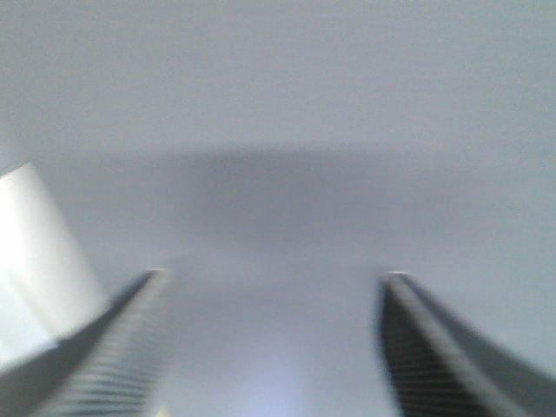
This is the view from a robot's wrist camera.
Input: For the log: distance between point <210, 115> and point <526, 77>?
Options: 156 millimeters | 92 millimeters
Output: 92 millimeters
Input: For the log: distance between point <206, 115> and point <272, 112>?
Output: 21 millimeters
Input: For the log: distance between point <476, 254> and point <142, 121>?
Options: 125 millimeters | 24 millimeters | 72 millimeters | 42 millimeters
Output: 125 millimeters
